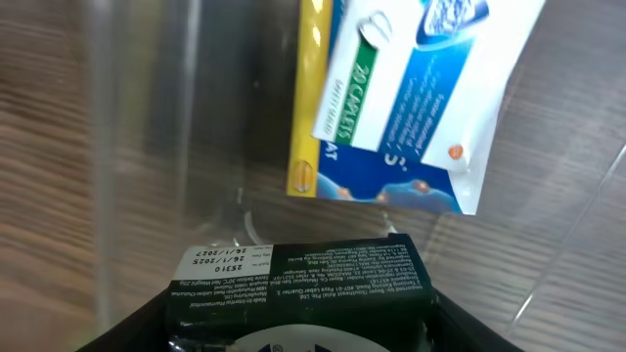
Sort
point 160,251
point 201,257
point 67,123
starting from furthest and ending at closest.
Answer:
point 160,251 > point 67,123 > point 201,257

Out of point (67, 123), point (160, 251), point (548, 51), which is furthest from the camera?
point (160, 251)

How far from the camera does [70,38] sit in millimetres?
155

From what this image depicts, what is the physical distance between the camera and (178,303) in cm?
7.3

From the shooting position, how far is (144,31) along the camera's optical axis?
0.151 meters

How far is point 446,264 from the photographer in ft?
0.597

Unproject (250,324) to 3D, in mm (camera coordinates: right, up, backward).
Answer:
(-12, -31, -66)

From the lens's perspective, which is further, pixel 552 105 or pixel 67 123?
pixel 67 123

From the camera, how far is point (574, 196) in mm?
162

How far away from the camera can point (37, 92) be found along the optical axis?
0.166 meters

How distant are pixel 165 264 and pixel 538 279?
0.222 metres

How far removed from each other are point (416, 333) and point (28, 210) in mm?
231

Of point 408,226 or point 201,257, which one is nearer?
point 201,257

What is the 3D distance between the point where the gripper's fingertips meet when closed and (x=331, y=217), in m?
0.085

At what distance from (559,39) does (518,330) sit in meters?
0.167

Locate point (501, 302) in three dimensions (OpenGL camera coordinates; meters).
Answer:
(0.114, -0.076, -0.188)

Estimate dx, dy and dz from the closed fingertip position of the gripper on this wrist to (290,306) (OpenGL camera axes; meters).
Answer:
(-0.004, 0.007, 0.027)

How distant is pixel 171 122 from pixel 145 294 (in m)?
0.120

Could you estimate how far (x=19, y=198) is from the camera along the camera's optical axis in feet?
0.621

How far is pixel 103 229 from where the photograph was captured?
19.2cm

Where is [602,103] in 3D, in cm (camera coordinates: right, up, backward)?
(13.6, 3.3, -14.6)

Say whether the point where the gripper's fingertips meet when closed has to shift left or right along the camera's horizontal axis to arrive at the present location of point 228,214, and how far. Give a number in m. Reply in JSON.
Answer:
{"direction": "left", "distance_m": 0.047}

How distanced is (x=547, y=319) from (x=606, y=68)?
0.470 ft

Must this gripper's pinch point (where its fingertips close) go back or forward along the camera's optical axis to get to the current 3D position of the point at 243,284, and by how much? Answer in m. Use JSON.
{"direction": "back", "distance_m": 0.021}

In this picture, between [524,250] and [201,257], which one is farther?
[524,250]

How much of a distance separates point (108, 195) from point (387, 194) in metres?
0.160

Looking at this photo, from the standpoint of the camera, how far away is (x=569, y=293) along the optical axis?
0.182m
